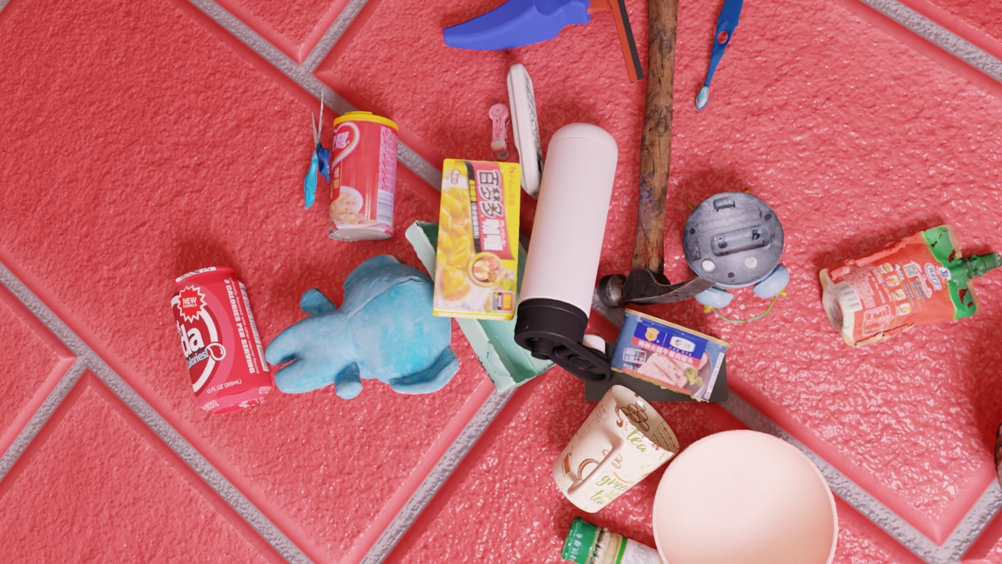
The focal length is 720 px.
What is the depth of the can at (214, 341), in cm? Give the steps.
Edges: (203, 268), (240, 409)
True size across the view ≈ 15.2 cm
Size in pixels = √((240 − 203)² + (409 − 268)²) = 146 px
Distance from the camera = focal length × true size ÷ size in pixels = 720 × 15.2 ÷ 146 = 75.0 cm
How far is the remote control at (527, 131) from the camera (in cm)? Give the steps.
Edges: (516, 63), (535, 199)
True size across the view ≈ 13.9 cm
Size in pixels = √((535 − 516)² + (199 − 63)²) = 137 px
Distance from the camera = focal length × true size ÷ size in pixels = 720 × 13.9 ÷ 137 = 73.1 cm
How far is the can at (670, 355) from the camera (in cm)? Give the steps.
Edges: (618, 337), (718, 373)
True size across the view ≈ 9.7 cm
Size in pixels = √((718 − 618)² + (373 − 337)²) = 106 px
Distance from the camera = focal length × true size ÷ size in pixels = 720 × 9.7 ÷ 106 = 65.9 cm
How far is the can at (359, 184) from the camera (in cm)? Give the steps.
Edges: (365, 111), (360, 240)
True size across the view ≈ 13.4 cm
Size in pixels = √((365 − 360)² + (240 − 111)²) = 129 px
Distance from the camera = focal length × true size ÷ size in pixels = 720 × 13.4 ÷ 129 = 74.8 cm
